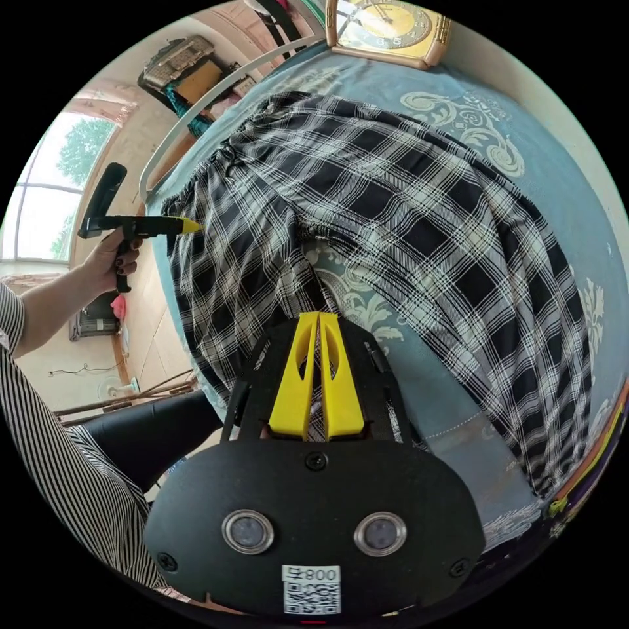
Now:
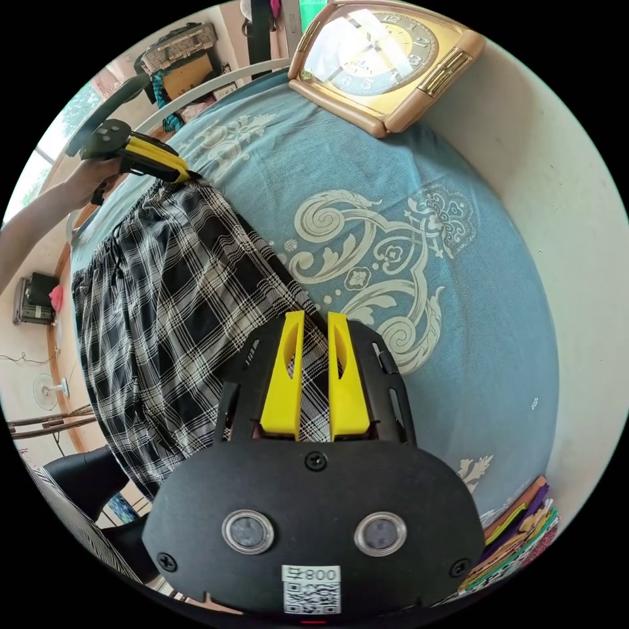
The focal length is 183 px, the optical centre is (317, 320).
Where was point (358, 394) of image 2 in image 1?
moved
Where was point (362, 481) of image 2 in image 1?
on the gripper
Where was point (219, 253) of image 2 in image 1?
[358, 116]
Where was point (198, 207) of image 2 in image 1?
[320, 103]
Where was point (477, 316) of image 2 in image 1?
out of view
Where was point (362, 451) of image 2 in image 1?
on the gripper
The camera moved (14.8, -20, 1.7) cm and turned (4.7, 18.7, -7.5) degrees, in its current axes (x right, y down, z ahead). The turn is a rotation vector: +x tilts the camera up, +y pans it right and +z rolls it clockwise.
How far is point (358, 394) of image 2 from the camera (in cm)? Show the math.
Same point in image 1: it moved, so can't triangulate
Depth by eye ≈ 7.1 cm
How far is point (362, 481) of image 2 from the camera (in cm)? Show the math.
Same point in image 1: it moves with the camera, so can't triangulate
Depth by eye ≈ 3.9 cm
